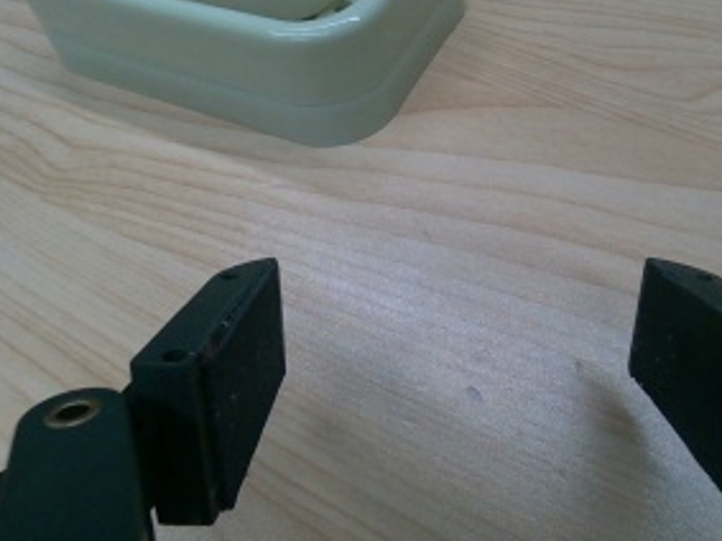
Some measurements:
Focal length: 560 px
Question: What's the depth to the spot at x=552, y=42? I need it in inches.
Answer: 6.5 inches

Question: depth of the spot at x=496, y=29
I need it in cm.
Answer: 17.3 centimetres

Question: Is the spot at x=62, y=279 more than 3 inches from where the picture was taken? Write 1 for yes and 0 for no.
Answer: 1

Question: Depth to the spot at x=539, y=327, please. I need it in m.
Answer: 0.117 metres

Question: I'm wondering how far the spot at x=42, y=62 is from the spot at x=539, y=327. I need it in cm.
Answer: 18.3 centimetres

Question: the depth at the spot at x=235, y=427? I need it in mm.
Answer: 78 millimetres

